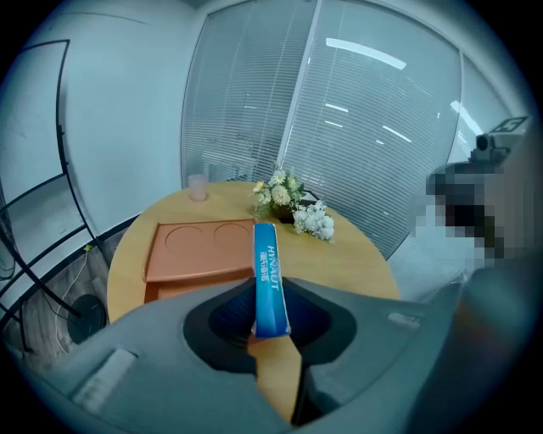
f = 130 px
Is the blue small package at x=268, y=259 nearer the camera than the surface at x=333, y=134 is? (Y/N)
Y

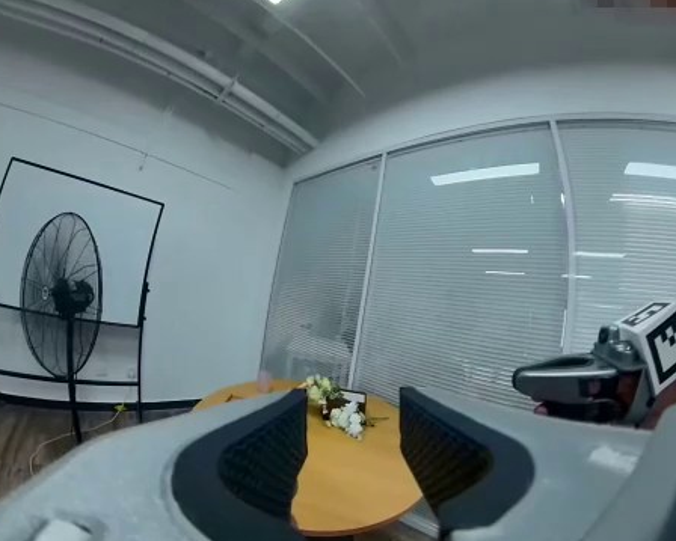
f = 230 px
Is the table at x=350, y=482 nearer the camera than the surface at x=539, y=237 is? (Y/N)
Y

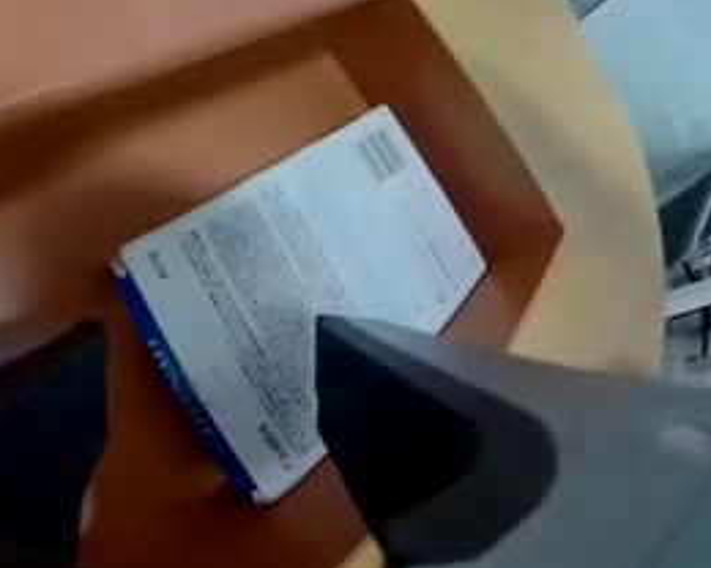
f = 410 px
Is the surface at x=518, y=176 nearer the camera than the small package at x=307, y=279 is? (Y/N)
N

